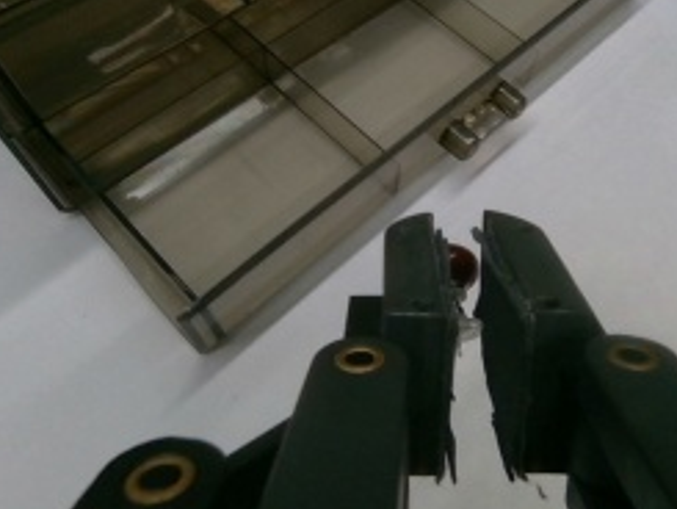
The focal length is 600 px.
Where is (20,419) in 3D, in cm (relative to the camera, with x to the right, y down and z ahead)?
(-8.6, 4.5, 17.4)

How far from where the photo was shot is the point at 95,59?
16.8cm

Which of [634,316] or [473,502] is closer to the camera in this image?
[473,502]

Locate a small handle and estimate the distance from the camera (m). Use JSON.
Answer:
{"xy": [482, 117], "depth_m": 0.195}

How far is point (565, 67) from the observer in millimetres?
227

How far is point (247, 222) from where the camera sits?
197 millimetres

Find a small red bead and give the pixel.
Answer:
[462, 264]

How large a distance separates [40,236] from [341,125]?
103 millimetres

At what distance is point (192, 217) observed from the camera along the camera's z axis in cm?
19.9

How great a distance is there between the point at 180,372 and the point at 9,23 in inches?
3.89

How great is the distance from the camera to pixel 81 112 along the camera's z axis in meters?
0.177

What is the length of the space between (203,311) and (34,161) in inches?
2.76

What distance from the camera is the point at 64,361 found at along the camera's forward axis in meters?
0.180

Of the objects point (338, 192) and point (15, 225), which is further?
point (15, 225)

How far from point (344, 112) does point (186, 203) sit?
6.4 cm

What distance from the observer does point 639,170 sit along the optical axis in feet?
0.670

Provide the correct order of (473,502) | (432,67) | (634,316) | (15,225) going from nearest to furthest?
(473,502), (634,316), (15,225), (432,67)

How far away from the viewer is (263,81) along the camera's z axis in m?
0.219

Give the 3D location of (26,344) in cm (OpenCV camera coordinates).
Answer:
(-9.0, 2.6, 18.3)
